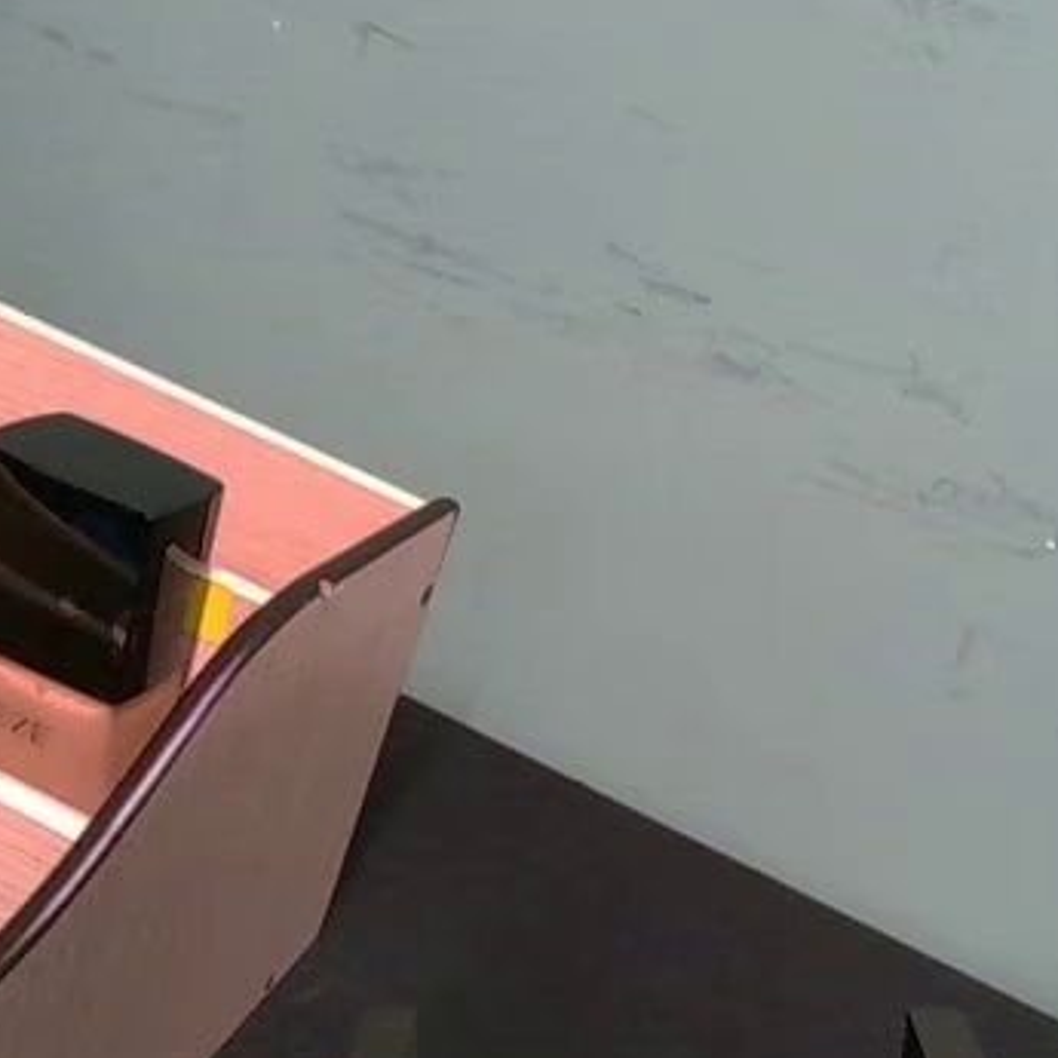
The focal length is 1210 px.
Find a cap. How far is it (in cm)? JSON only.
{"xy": [84, 544], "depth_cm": 21.2}
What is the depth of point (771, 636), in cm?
44.1
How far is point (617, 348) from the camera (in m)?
0.42
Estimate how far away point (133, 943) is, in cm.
21.3
